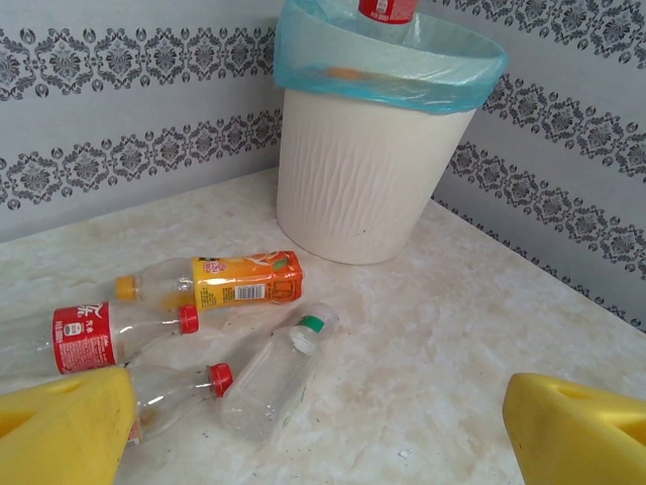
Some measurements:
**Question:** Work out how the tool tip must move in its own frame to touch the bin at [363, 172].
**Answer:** right: 5.4 centimeters, down: 5.9 centimeters, forward: 40.3 centimeters

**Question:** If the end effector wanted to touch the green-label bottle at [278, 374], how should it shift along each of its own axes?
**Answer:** left: 3.8 centimeters, down: 19.5 centimeters, forward: 20.7 centimeters

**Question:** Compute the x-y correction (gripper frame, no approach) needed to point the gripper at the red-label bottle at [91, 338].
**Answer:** left: 20.3 centimeters, down: 15.7 centimeters

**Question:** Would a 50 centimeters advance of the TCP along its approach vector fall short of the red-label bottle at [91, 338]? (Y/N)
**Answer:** N

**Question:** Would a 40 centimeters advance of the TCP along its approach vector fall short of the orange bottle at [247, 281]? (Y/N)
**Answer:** N

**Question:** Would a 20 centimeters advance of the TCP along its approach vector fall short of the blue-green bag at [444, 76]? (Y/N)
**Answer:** Y

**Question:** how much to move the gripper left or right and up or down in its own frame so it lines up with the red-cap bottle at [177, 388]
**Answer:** left: 12.4 centimeters, down: 19.3 centimeters

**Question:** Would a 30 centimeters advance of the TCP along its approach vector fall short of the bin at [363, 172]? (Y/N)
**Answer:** Y

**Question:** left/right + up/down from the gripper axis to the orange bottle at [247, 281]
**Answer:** left: 8.0 centimeters, down: 15.9 centimeters

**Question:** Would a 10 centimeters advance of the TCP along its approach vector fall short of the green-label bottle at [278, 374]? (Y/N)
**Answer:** Y

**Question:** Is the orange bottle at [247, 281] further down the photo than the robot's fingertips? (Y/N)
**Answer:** N

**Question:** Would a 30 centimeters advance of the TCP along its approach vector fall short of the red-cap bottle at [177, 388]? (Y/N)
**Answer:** N

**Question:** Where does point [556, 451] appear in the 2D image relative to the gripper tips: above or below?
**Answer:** below

